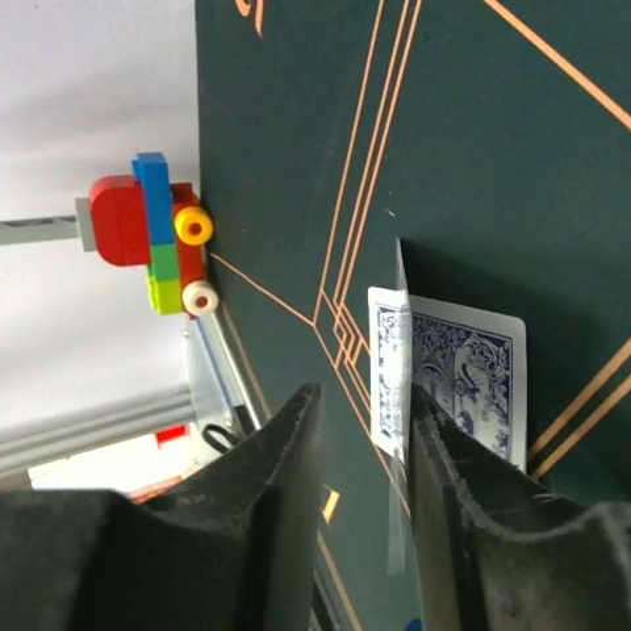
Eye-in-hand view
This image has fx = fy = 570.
Turn the image a quarter turn counterclockwise. Which of the card at pixel (467, 341) or the yellow disc at pixel (192, 220) would then be further right? -> the card
Seen from the camera, which direction should I sweep my arm to get from the card at pixel (467, 341) over to the yellow disc at pixel (192, 220): right or left? -> left
Suppose the lens is sharp at the distance of the card at pixel (467, 341). Is the yellow disc at pixel (192, 220) blurry from being in front of the focus or behind the focus? -> behind the focus
If this photo were mirrored left-to-right, would the yellow disc at pixel (192, 220) then appear to the left of the card at pixel (467, 341)? -> no
If you set aside whichever of the card at pixel (467, 341) and the yellow disc at pixel (192, 220) is farther from the camera, is the card at pixel (467, 341) what remains? -> yes
If the picture were flipped upside down, would the yellow disc at pixel (192, 220) be above the card at pixel (467, 341)? -> no
